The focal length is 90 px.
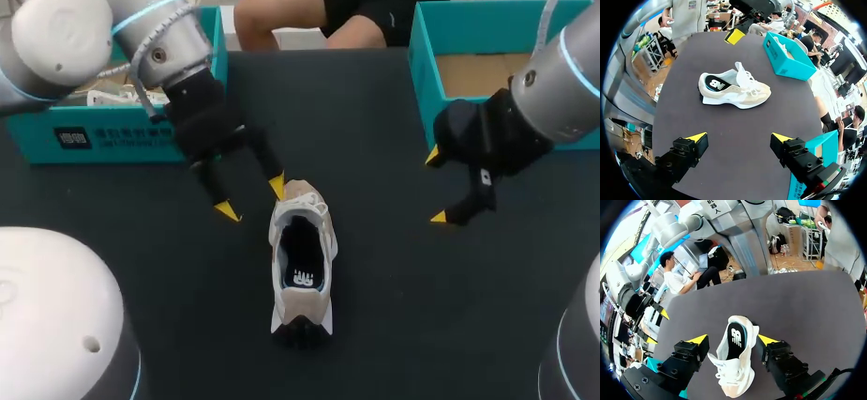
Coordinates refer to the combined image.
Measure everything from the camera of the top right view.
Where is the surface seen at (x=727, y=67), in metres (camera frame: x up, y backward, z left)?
(0.188, -0.438, 0.067)

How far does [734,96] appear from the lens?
295 millimetres

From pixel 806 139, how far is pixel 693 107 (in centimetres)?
56.9

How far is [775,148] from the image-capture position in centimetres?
8.6

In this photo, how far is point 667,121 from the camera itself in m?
0.277

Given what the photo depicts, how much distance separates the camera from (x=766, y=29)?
1530 millimetres

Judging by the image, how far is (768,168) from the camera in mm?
266

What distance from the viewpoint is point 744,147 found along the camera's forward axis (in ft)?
0.965

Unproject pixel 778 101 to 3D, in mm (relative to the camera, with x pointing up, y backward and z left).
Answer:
(5, -399, -186)

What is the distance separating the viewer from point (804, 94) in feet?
1.498

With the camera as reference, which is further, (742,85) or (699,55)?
(699,55)

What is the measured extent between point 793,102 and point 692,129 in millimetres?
503

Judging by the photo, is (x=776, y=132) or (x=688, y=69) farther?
(x=688, y=69)

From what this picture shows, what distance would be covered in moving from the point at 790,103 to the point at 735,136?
1.055ft

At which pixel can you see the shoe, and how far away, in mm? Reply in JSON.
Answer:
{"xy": [738, 94], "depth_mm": 288}

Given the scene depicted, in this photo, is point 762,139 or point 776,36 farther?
point 776,36

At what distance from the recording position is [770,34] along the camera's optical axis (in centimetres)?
46.9

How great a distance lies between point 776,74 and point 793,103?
0.195 metres
